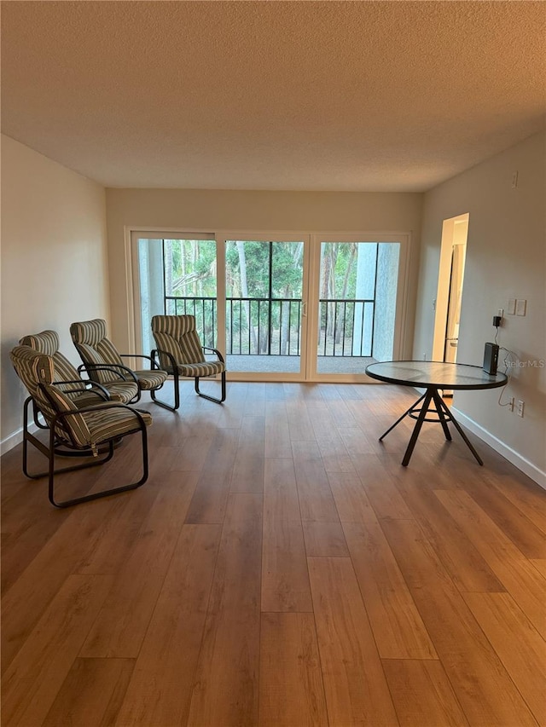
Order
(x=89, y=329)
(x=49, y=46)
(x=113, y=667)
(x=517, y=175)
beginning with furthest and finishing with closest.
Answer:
(x=89, y=329) > (x=517, y=175) > (x=49, y=46) > (x=113, y=667)

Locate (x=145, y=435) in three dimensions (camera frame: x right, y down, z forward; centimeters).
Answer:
(-81, 45, 273)

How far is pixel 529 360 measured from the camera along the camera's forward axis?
3076mm

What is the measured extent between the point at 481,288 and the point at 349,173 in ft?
5.54

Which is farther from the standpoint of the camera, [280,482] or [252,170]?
[252,170]

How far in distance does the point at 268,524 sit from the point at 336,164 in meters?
3.15

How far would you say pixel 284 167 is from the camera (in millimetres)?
4031

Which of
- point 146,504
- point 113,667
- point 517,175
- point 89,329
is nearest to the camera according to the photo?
point 113,667

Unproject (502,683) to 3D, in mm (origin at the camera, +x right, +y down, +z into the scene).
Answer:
(785, 1097, 1482)

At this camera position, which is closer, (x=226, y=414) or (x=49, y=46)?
(x=49, y=46)

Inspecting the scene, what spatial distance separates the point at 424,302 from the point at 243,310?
239cm

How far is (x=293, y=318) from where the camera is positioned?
19.7 feet

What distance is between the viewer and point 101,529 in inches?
91.9

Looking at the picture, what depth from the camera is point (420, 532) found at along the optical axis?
92.6 inches

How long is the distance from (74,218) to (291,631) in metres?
4.28

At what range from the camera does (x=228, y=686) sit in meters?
1.46

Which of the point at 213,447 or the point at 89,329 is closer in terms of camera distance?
the point at 213,447

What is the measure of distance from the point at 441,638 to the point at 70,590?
154 cm

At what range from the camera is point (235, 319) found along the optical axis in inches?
239

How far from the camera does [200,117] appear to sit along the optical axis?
276 centimetres

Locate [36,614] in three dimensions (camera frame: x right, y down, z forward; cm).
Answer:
(-95, 101, 174)

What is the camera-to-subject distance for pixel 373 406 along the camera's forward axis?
4.73 metres

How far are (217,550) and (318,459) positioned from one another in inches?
50.7
